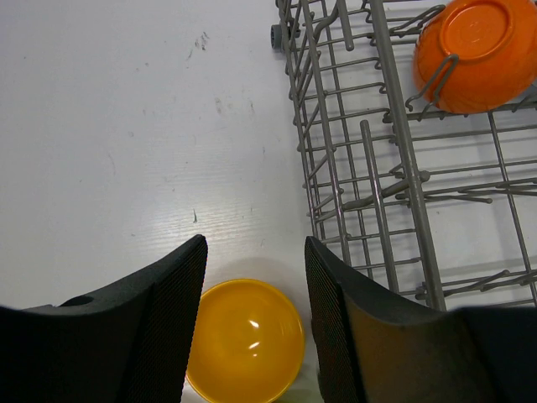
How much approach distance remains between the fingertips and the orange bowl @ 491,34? 21.1 centimetres
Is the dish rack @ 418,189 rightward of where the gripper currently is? yes
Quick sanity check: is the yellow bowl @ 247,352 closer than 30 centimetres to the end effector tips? yes
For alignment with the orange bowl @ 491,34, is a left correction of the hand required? no
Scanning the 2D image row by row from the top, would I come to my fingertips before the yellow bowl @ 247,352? yes
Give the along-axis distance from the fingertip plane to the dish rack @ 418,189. 1.0 centimetres
